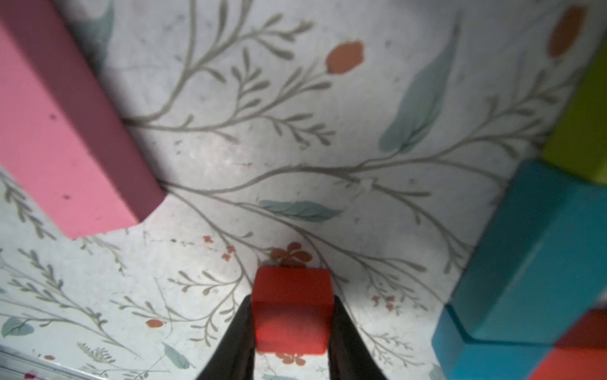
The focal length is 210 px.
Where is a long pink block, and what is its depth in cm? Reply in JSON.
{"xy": [70, 156], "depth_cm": 5.5}
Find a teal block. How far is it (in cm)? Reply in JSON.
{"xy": [534, 277], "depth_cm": 6.1}
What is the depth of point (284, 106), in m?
0.06
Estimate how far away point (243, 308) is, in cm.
8.4
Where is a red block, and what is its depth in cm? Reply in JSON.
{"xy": [291, 297], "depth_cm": 7.9}
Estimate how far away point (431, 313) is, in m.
0.10
